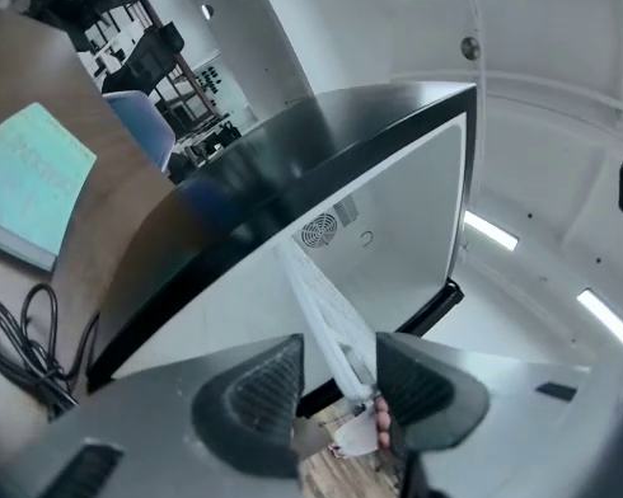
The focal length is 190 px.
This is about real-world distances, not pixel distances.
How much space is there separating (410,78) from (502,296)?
11.605 feet

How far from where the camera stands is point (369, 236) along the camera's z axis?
0.471 meters

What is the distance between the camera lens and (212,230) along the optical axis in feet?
0.382

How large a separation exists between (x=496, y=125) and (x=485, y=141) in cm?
27.0

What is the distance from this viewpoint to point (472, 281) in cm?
247.4

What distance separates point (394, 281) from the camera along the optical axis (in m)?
0.420

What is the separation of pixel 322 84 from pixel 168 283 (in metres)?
2.790

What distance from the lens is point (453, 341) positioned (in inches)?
88.74

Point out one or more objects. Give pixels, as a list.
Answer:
- black cable [20, 343]
- shelf [327, 310]

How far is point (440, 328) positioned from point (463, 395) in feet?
10.861

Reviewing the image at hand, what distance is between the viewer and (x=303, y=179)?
0.105 m

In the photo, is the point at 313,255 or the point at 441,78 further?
the point at 441,78

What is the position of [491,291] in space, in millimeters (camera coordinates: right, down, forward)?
(2811, 725, 2225)

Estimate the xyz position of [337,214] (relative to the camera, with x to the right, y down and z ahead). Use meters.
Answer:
(0.052, -0.071, 0.383)

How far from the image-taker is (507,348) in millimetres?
1729

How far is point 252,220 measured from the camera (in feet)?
0.350

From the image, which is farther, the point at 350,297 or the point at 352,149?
the point at 350,297

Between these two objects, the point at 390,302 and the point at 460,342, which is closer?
the point at 390,302
